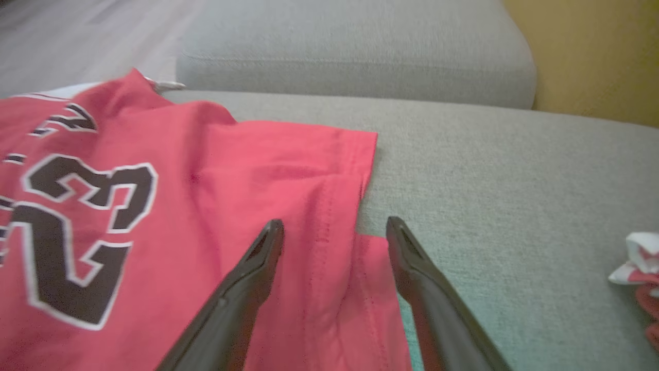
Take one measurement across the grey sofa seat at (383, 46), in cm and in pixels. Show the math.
Physical size: about 50.0 cm
Edge pixels: (186, 35), (531, 55)
Size in the image = sqrt((531 - 186)^2 + (55 - 35)^2) = 346 px
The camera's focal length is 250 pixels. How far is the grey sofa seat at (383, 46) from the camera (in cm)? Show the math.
Distance = focal length * physical size / size in the image = 250 * 50.0 / 346 = 36.1 cm
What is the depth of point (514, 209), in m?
0.157
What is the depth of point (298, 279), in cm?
10.5
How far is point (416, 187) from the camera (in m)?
0.165
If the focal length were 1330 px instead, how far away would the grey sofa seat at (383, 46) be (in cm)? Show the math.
Distance = focal length * physical size / size in the image = 1330 * 50.0 / 346 = 192.2 cm
